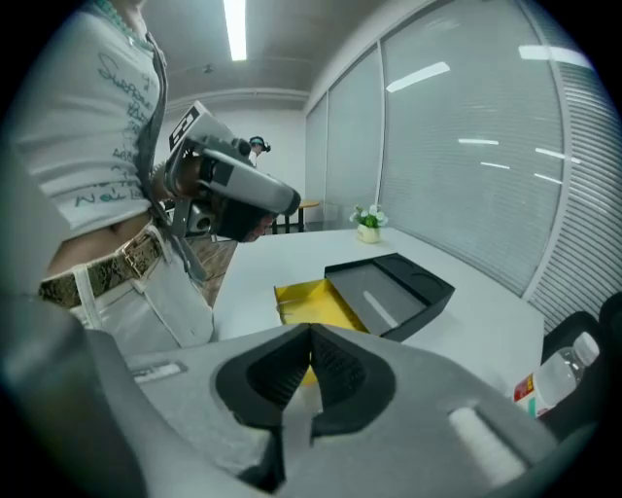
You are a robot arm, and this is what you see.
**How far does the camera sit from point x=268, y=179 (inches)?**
4.2 in.

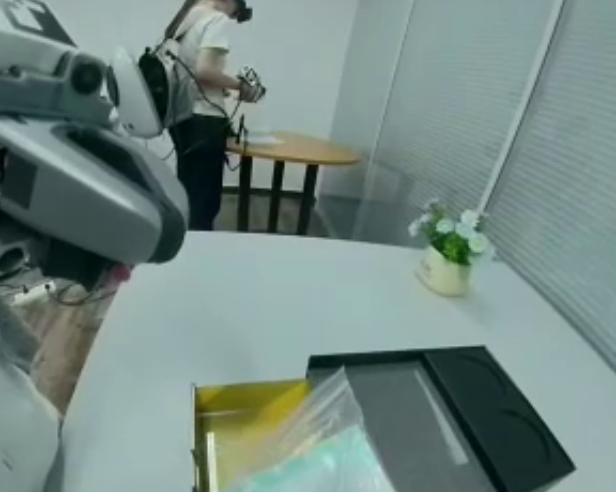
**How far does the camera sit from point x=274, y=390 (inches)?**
12.9 in.

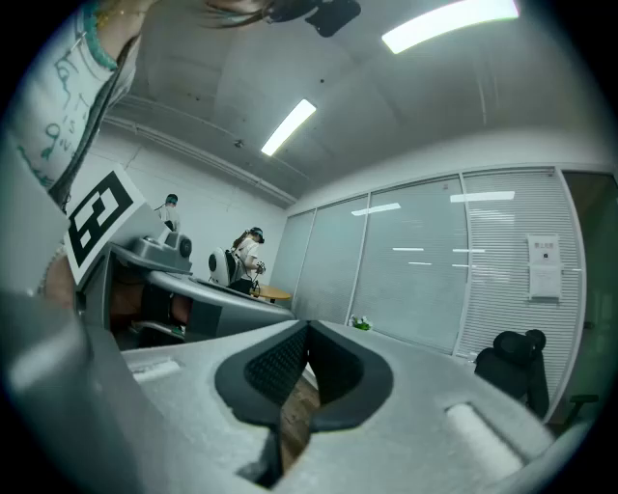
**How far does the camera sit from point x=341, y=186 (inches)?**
95.4 in.

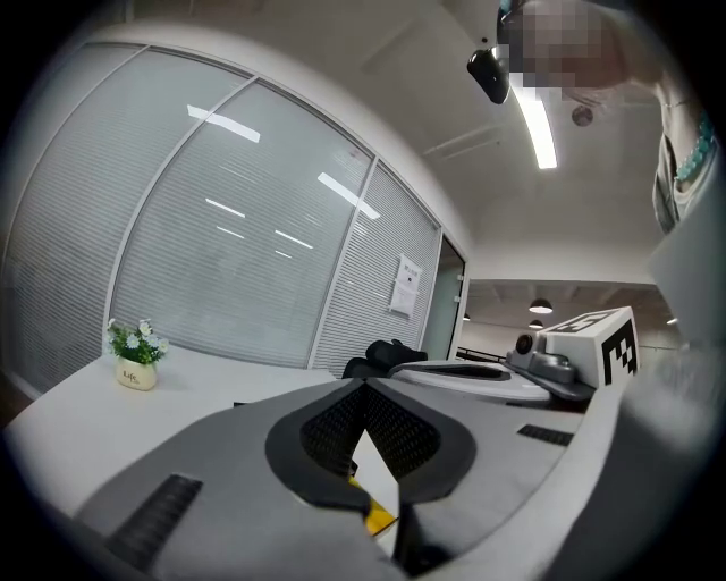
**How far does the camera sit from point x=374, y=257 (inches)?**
50.0 in.

